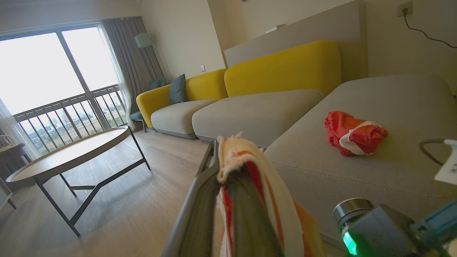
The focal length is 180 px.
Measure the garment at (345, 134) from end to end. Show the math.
Physical span ≈ 15.2 cm
Endpoints: (325, 128), (379, 145)
Span in the image = √((379 − 325)² + (145 − 128)²) = 57 px
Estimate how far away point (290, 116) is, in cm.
100.3
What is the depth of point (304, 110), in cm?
105.8
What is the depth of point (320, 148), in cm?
55.3
